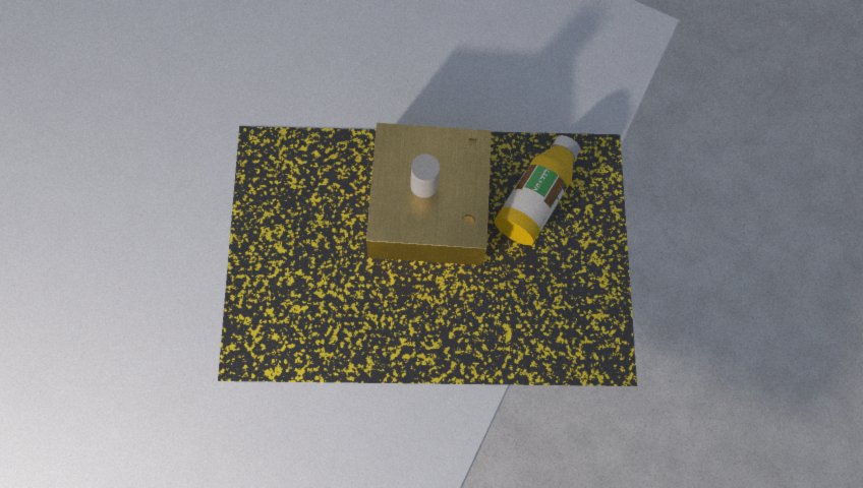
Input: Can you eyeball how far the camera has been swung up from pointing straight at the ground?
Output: 18 degrees
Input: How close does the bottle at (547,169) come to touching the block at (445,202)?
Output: 1.0cm
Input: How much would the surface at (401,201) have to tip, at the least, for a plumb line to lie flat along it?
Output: 90 degrees
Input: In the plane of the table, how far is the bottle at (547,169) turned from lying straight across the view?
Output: 58 degrees
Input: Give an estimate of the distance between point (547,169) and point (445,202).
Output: 12.1cm
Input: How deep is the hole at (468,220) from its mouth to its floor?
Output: 0.5cm
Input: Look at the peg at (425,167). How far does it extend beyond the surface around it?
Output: 4.9cm
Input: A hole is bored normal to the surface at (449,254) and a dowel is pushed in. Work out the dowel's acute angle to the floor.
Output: 0 degrees
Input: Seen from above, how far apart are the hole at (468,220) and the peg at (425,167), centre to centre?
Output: 6.1cm
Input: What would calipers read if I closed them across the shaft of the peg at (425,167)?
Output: 2.9cm
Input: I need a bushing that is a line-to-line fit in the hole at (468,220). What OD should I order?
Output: 1.4cm
